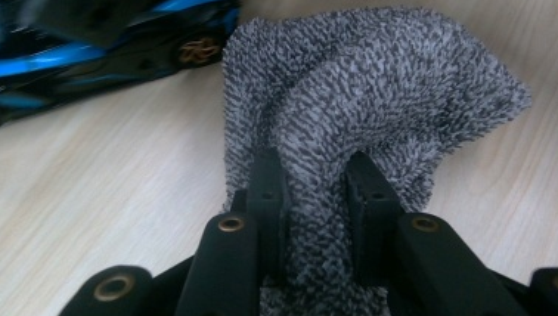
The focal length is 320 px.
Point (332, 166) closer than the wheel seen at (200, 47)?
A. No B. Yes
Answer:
B
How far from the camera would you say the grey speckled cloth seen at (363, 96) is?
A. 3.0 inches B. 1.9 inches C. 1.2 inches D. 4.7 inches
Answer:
A
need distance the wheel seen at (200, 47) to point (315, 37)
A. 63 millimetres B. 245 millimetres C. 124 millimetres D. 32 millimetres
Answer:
A
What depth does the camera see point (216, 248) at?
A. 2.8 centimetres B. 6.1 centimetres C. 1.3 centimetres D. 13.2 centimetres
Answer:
B
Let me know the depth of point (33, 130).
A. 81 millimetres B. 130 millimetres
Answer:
B
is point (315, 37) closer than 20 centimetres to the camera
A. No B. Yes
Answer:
B
